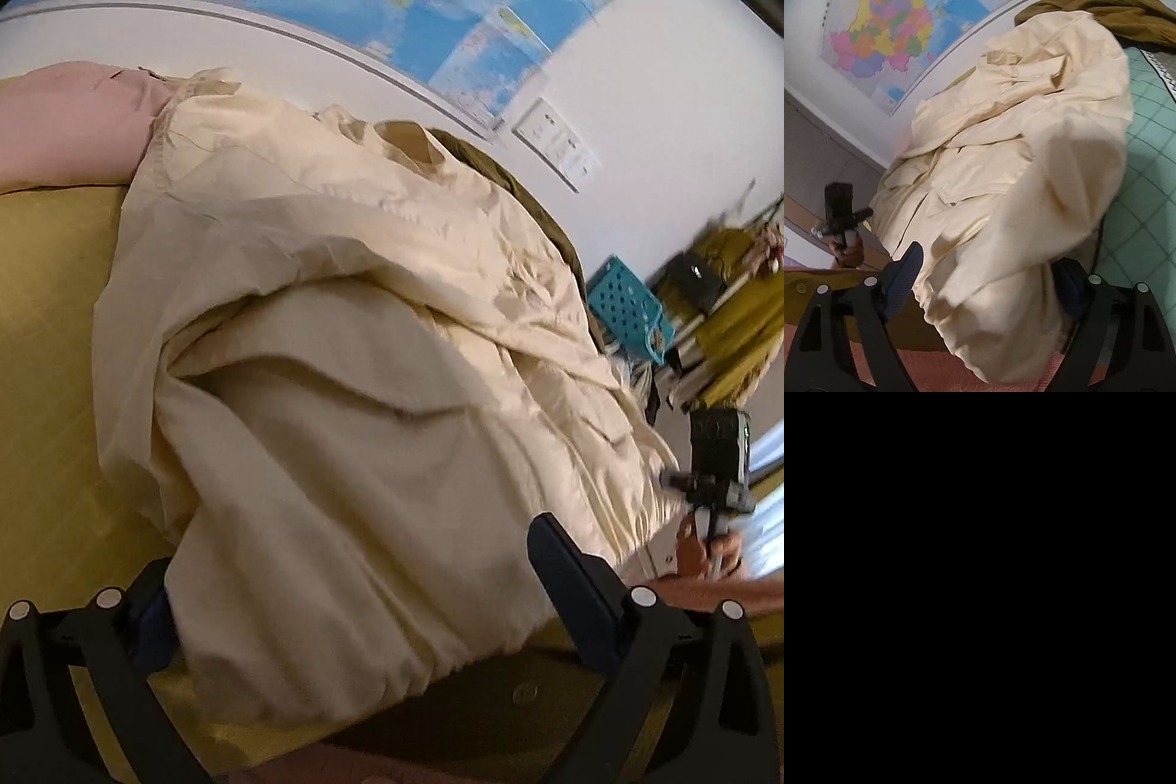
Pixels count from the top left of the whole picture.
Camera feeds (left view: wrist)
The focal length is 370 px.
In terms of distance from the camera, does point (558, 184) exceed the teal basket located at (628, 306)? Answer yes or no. No.
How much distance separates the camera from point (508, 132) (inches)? 17.0in.
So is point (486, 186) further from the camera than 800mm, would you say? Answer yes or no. No.
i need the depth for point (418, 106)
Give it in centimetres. 36.4cm.
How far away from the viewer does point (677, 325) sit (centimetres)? 90.0cm.
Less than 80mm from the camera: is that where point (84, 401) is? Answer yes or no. No.
